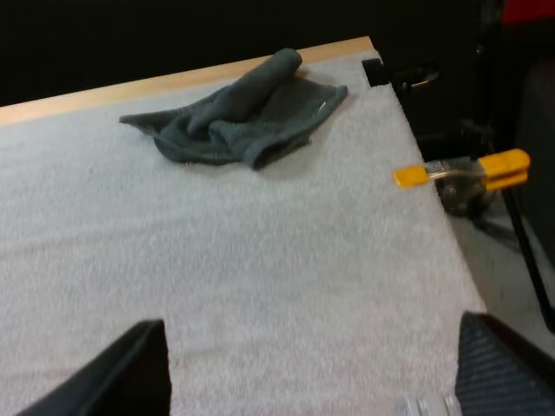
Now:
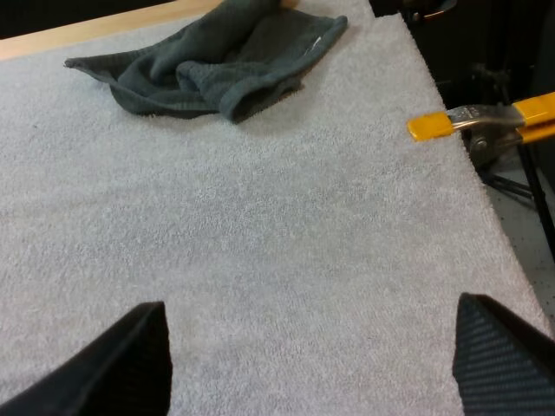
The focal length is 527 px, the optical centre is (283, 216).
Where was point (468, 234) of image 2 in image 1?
[437, 261]
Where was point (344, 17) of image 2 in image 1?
[345, 87]
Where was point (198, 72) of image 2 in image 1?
[226, 129]
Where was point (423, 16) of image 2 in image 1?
[410, 85]
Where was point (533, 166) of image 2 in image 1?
[518, 213]
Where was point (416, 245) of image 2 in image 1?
[397, 269]
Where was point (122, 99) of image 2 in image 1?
[164, 149]
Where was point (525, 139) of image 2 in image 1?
[488, 188]
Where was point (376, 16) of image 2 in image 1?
[371, 85]
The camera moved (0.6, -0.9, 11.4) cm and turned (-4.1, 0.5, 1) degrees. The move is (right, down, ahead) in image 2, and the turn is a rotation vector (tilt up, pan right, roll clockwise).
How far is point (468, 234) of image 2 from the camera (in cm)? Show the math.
In image 1: (437, 261)
Lens distortion: small
Corrected for the turn = (437, 261) rotated by (4.1, -0.5, -1) degrees = (432, 220)
Disparity in x = 432 - 468 = -36 px
Pixels from centre = 432 - 283 = 149 px
Depth = (focal length * move right - pixels from centre * move ahead) / disparity = (527 * 0.6 - 149 * 11.4) / (-36) = (316.2 - 1698.6) / (-36) = -1382.4 / (-36) = 38.4 cm
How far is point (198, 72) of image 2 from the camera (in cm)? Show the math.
In image 1: (226, 129)
Lens distortion: small
Corrected for the turn = (226, 129) rotated by (4.1, -0.5, -1) degrees = (219, 91)
Disparity in x = 219 - 198 = 21 px
Pixels from centre = 219 - 283 = -64 px
Depth = (focal length * move right - pixels from centre * move ahead) / disparity = (527 * 0.6 - (-64) * 11.4) / 21 = (316.2 - (-729.6)) / 21 = 1045.8 / 21 = 49.8 cm
